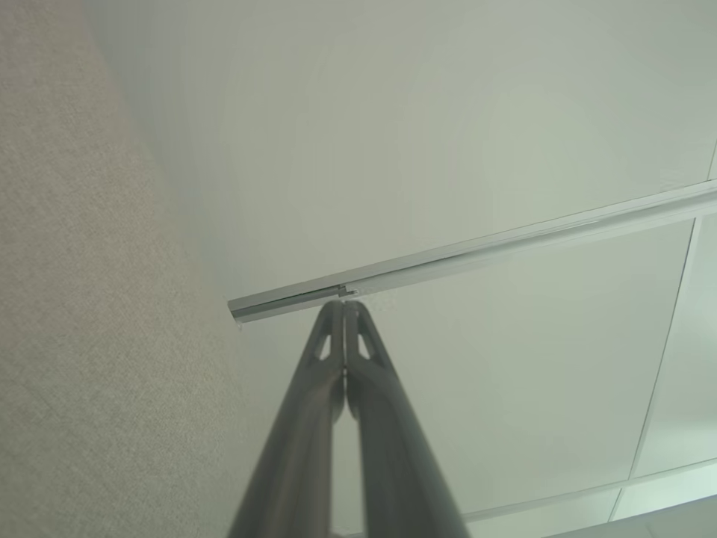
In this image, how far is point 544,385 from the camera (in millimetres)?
973

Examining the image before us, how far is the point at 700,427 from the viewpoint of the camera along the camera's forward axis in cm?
110.3

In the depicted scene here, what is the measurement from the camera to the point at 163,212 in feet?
1.110

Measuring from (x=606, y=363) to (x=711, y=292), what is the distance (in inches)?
11.94

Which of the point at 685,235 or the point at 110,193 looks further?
the point at 685,235

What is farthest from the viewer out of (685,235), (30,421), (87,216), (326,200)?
(685,235)

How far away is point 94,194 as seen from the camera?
243mm

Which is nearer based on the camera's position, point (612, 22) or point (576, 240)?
point (612, 22)

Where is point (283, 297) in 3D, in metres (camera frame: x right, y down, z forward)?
(-0.160, 0.059, 0.774)

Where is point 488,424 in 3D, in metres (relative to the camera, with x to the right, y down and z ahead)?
(0.367, 0.439, 1.016)

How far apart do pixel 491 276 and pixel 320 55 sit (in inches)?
21.50

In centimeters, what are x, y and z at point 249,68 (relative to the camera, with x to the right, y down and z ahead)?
(-16.9, -31.3, 57.3)

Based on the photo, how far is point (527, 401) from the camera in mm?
992

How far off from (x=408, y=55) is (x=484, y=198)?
0.954 ft

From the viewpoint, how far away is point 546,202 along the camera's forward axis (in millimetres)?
739

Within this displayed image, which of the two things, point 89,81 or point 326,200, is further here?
point 326,200

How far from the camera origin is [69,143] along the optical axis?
0.233 m

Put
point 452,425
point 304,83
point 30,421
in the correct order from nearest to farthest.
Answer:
point 30,421
point 304,83
point 452,425

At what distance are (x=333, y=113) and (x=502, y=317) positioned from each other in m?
0.583

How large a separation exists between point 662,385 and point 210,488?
1.241 metres

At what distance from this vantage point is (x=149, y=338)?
26.0cm

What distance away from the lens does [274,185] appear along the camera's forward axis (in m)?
0.661

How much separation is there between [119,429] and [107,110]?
0.245 m
